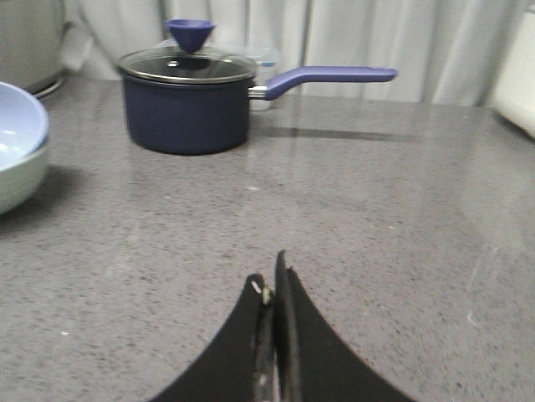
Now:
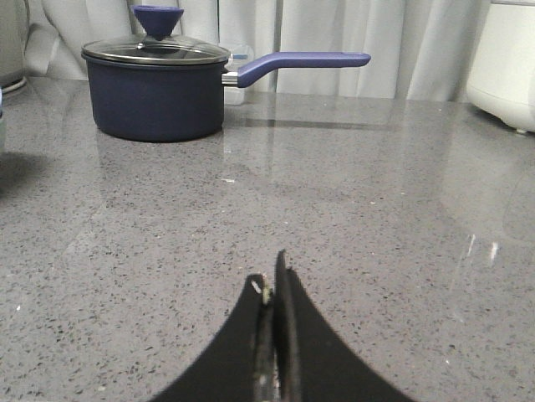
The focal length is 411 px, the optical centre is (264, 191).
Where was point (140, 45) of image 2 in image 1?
[172, 63]
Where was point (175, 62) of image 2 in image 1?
[205, 81]
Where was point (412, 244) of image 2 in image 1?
[425, 276]
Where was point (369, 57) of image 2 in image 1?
[395, 72]
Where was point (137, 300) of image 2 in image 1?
[168, 329]
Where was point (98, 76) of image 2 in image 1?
[132, 92]
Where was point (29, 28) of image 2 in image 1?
[64, 26]
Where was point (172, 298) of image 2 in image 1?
[199, 328]
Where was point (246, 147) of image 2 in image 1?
[270, 161]
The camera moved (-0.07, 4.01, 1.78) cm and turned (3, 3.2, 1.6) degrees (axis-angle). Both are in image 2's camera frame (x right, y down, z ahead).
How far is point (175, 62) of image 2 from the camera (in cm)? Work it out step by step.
Match in image 1: (205, 81)
Lens distortion: small
With the camera's turn undone = (205, 81) rotated by (-3, -3.2, -1.6) degrees = (179, 105)
Disparity in y = 105 - 62 = 43 px
Pixels from centre = 105 - 191 = -86 px
Depth = (focal length · move down - pixels from centre · move ahead) / disparity = (411 · 4.01 - (-86) · 1.78) / 43 = (1648.11 - (-153.08)) / 43 = 1801.19 / 43 = 41.9 cm
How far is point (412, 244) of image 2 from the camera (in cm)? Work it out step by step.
Match in image 1: (425, 276)
Lens distortion: small
With the camera's turn undone = (425, 276) rotated by (-3, -3.2, -1.6) degrees = (403, 293)
Disparity in y = 293 - 244 = 49 px
Pixels from centre = 293 - 191 = 102 px
Depth = (focal length · move down - pixels from centre · move ahead) / disparity = (411 · 4.01 - 102 · 1.78) / 49 = (1648.11 - 181.56) / 49 = 1466.55 / 49 = 29.9 cm
